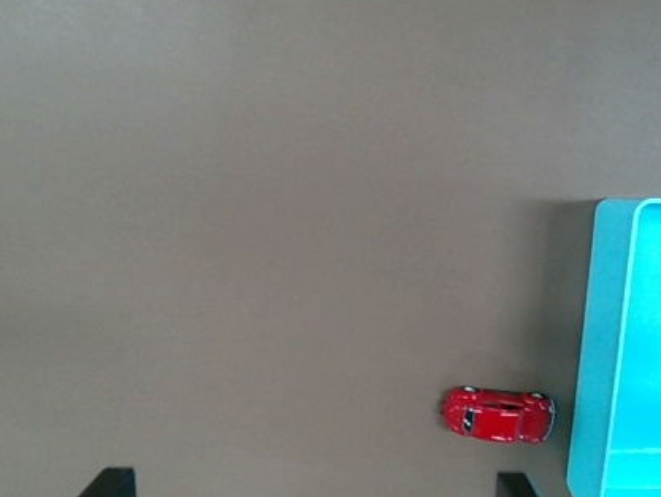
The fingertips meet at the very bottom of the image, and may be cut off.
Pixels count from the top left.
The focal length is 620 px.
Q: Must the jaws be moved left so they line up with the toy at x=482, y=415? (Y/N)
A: N
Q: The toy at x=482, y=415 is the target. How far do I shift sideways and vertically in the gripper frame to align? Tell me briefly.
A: You'd move 5.1 in right and 5.4 in down.
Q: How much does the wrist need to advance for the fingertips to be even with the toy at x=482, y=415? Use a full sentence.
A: Along the tool axis, the toy at x=482, y=415 sits beyond the tool tip by 16.0 in.
